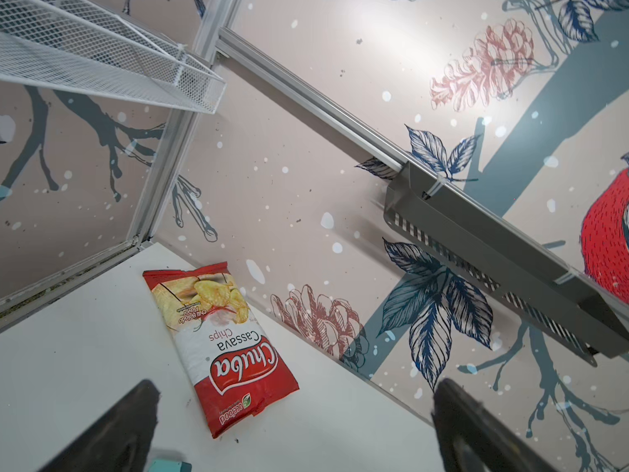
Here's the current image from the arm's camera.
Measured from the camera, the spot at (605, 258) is 573 mm away.
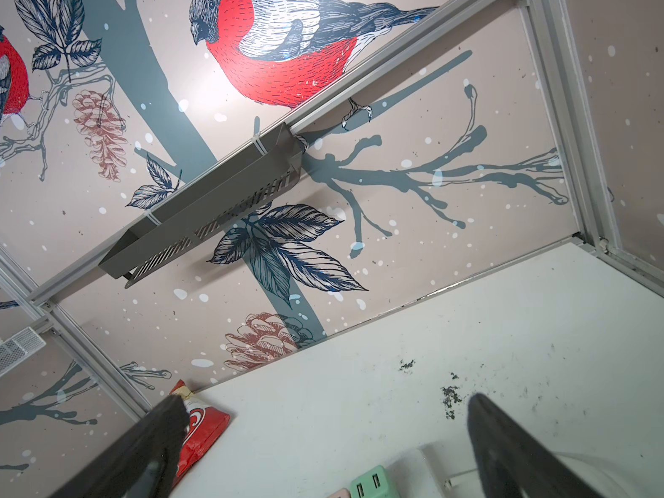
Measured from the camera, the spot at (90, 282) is 722 mm away.
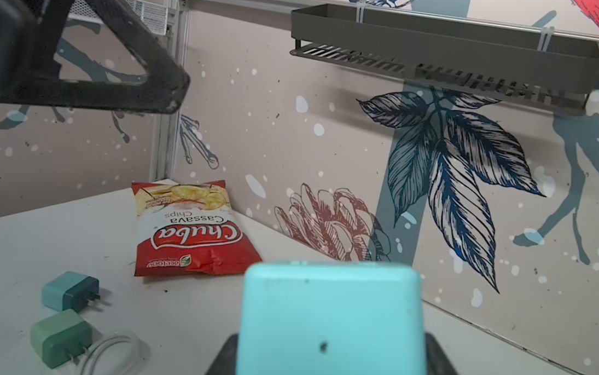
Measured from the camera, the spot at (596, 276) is 516 mm away.
